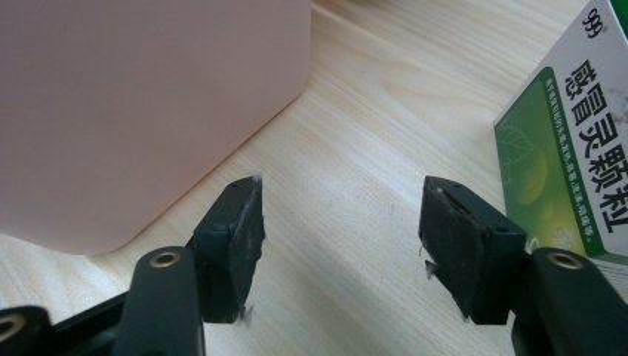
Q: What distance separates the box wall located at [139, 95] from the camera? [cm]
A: 10.1 cm from the camera.
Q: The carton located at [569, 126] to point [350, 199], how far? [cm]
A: The distance is about 8.9 cm.
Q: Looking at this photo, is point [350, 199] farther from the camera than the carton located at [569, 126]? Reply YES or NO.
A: YES
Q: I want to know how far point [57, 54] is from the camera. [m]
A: Depth: 0.076 m.
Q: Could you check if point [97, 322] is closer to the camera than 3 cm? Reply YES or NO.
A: NO
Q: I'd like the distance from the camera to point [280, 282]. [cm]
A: About 13.6 cm from the camera.
